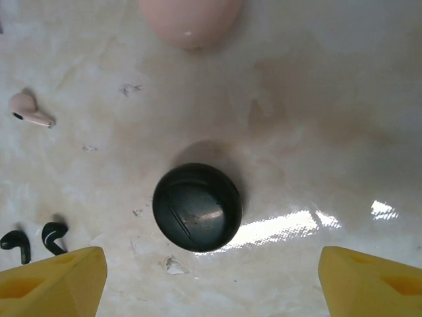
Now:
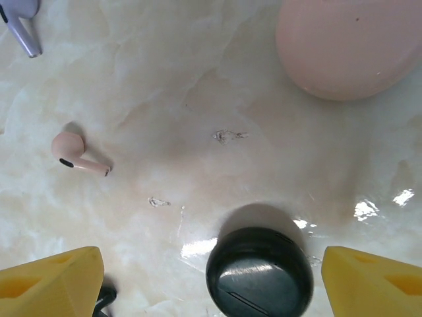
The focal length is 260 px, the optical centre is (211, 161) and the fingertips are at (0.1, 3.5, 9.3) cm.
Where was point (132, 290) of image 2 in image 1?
[78, 225]
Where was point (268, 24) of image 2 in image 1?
out of view
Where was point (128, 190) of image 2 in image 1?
[68, 139]
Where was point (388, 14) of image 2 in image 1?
out of view
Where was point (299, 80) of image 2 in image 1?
[162, 35]
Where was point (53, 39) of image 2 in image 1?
[9, 21]
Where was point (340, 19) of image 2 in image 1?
out of view
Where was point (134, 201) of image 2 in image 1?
[72, 148]
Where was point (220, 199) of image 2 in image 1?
[130, 143]
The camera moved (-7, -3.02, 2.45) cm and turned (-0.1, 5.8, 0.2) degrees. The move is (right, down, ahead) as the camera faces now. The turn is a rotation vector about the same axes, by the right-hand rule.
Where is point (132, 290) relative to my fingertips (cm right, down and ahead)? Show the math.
Match in image 1: (78, 225)
Lens distortion: small
Corrected for the turn = (78, 225) rotated by (0.1, -5.8, -0.2) degrees = (43, 229)
Disparity in x = 43 - 132 = -89 px
Pixels from centre = 43 - 211 = -168 px
Depth = (focal length * move right - pixels from centre * move ahead) / disparity = (260 * (-7) - (-168) * 2.45) / (-89) = (-1820 - (-411.6)) / (-89) = -1408.4 / (-89) = 15.8 cm
Right of the camera = (x - centre x) * depth / focal length = (132 - 211) * 15.8 / 260 = -4.8 cm
Down from the camera = (y - centre y) * depth / focal length = (290 - 161) * 15.8 / 260 = 7.8 cm
Offset = (right, down, depth) - fingertips = (-4.8, 7.8, 15.8) - (0.1, 3.5, 9.3) = (-4.9, 4.3, 6.5) cm
Between the fingers? no
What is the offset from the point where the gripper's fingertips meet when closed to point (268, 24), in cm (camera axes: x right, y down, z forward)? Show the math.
Match in image 1: out of view, so can't triangulate
Depth ~ 10.5 cm
Right of the camera = (x - centre x) * depth / focal length = (268 - 211) * 10.5 / 260 = 2.3 cm
Down from the camera = (y - centre y) * depth / focal length = (24 - 161) * 10.5 / 260 = -5.5 cm
Offset = (right, down, depth) - fingertips = (2.3, -5.5, 10.5) - (0.1, 3.5, 9.3) = (2.2, -9.0, 1.2) cm
Between the fingers? no
